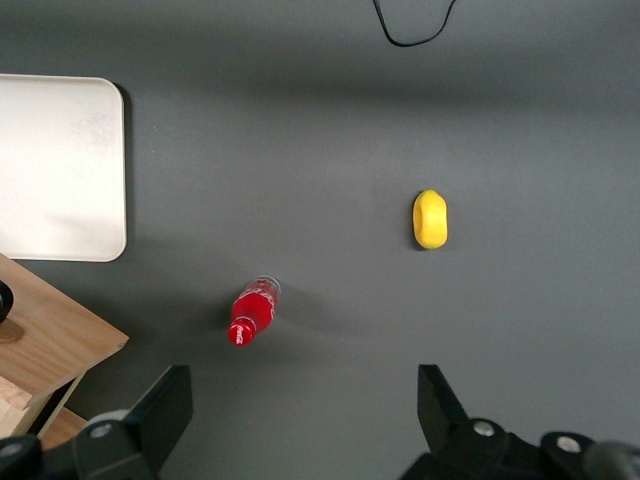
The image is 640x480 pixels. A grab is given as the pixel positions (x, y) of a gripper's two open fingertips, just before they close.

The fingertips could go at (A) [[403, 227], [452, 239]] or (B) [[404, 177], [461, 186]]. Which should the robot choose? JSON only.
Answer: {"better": "A", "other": "misses"}

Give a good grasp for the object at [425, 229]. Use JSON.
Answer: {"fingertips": [[407, 223], [448, 221]]}

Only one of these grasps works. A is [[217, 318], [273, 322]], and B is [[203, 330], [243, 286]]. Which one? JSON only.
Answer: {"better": "A", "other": "misses"}

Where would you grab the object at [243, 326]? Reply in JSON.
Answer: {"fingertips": [[229, 310], [267, 330]]}

